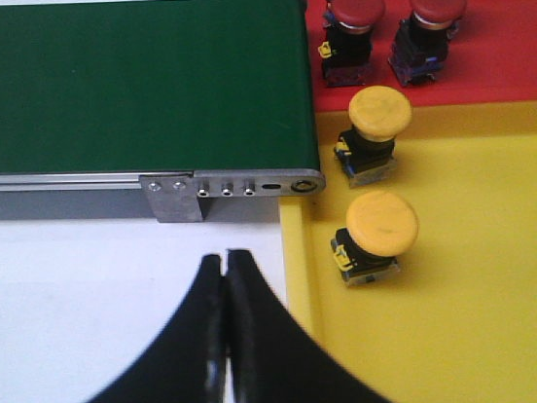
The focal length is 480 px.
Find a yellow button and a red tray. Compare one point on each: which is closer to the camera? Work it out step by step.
Yellow button: pixel (382, 221), depth: about 26.2 cm
Red tray: pixel (490, 67), depth: about 40.2 cm
Comparison: 26.2 < 40.2
Closer to the camera: yellow button
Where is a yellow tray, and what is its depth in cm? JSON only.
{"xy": [443, 331], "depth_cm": 30.3}
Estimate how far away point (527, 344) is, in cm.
29.6
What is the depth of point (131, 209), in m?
0.362
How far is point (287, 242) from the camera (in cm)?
30.7
